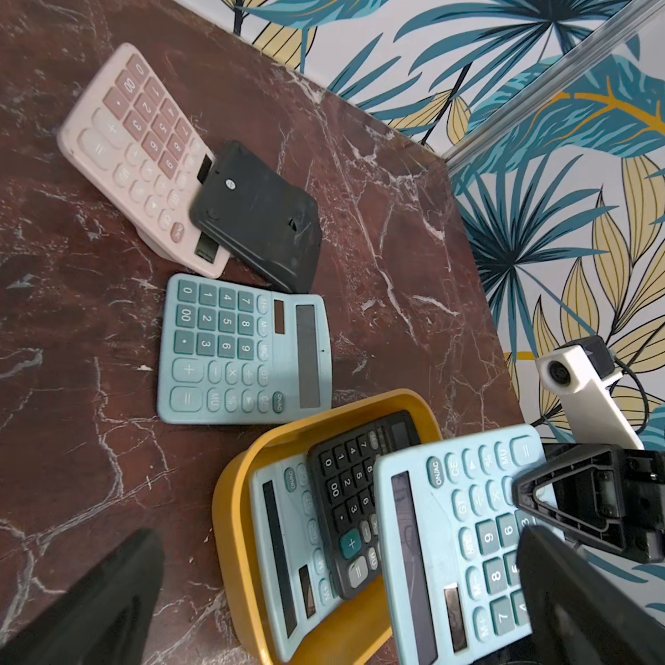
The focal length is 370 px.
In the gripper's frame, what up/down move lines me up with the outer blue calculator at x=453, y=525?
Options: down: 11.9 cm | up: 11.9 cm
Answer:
down: 11.9 cm
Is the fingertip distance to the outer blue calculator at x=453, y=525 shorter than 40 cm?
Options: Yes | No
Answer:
Yes
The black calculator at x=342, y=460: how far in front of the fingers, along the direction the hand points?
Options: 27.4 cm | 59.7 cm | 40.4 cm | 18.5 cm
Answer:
18.5 cm
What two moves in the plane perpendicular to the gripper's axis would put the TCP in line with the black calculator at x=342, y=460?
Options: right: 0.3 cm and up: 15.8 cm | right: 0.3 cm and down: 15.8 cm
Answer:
right: 0.3 cm and down: 15.8 cm
